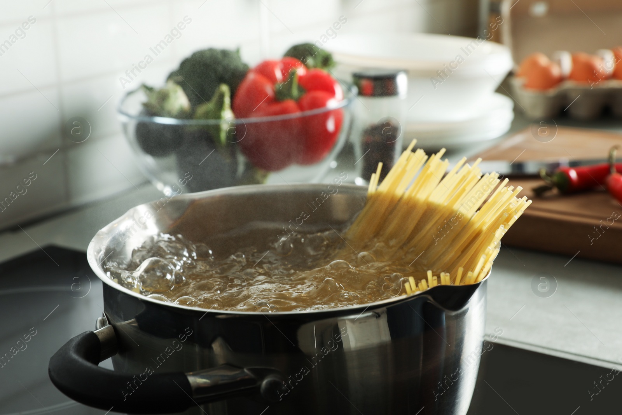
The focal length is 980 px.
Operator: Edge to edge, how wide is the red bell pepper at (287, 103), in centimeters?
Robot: Approximately 10.5 centimetres
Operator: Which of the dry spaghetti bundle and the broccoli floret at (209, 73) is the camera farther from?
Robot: The broccoli floret
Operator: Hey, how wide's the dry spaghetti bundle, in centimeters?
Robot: Approximately 9.4 centimetres
